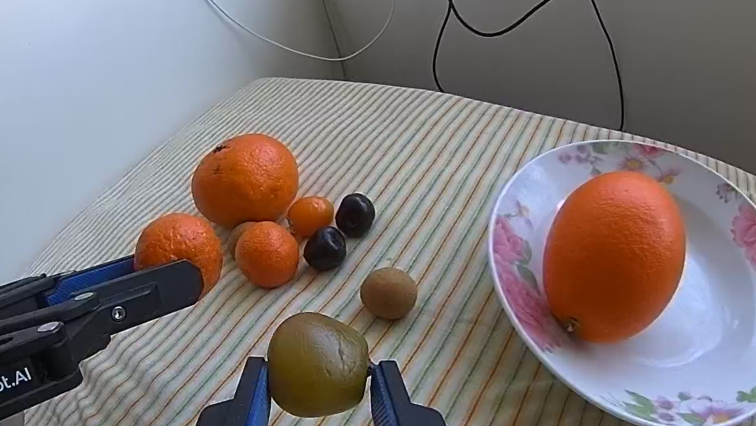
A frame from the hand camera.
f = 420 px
- To focus on the kiwi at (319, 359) instead of the small orange at (266, 251), should a photographer set the lens farther or nearer?
A: farther
B: nearer
- B
- To move the white floral plate at (637, 381) away from the middle of the image, do I slide it left or right?
A: right
B: left
- A
- If the photo is revealed on screen with a downward wipe, which of the small orange at (266, 251) or the kiwi shows up first?
A: the small orange
B: the kiwi
- A
- Would the lens need a shorter focus distance for the kiwi than for the small orange at (266, 251)?
A: yes
B: no
- A
